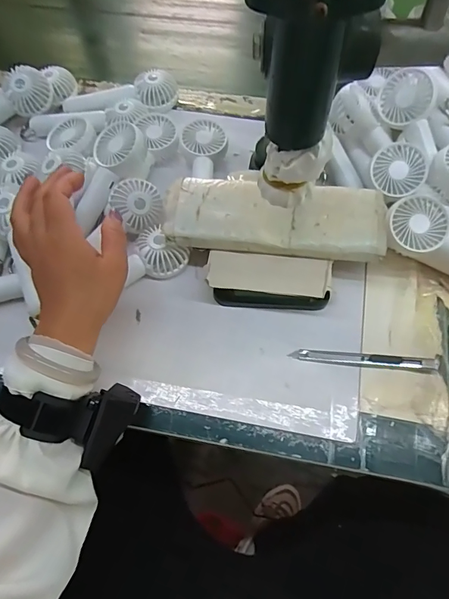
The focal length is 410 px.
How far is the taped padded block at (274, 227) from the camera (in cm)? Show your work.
Opposite edges: (163, 210), (386, 227)
Physical span across the line of sight ≈ 22.4 cm
Apparent span = √((386 - 163)² + (227 - 210)²) = 224 px
Depth = focal length · physical span / apparent span = 410 · 22.4 / 224 = 41.0 cm
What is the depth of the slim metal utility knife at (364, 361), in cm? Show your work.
Opposite edges: (288, 356), (440, 365)
Physical span across the line of sight ≈ 14.4 cm
Apparent span = √((440 - 288)² + (365 - 356)²) = 152 px
Depth = focal length · physical span / apparent span = 410 · 14.4 / 152 = 38.8 cm
